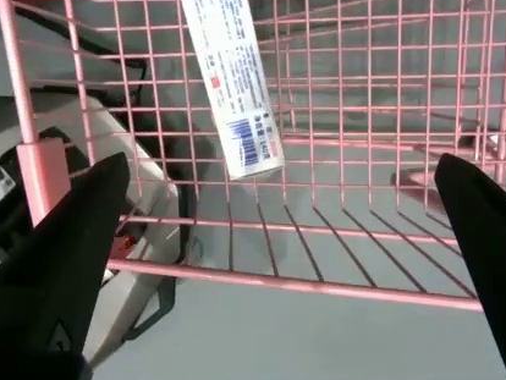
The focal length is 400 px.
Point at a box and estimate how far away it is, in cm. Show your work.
Position in the image: (225, 66)
Edge pixels: (200, 72), (260, 58)
Size in pixels = sqrt((260 - 200)^2 + (72 - 58)^2) = 62 px
Actual size: about 4.0 cm
Depth = focal length * actual size / size in pixels = 400 * 4.0 / 62 = 25.8 cm
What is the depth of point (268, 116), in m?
0.270
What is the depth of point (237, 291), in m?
1.048
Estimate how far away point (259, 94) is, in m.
0.266
